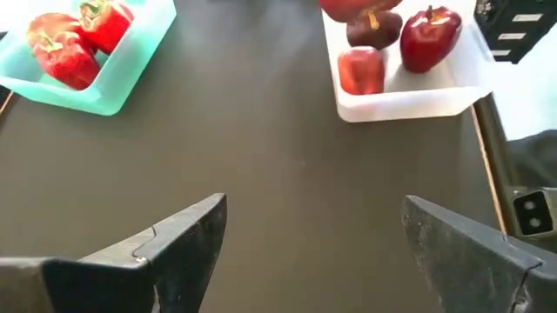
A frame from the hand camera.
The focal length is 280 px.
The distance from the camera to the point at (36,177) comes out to 14.9 in.
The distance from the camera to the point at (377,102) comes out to 13.3 in.
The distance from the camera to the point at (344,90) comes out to 14.2 in.
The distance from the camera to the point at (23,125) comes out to 16.5 in.
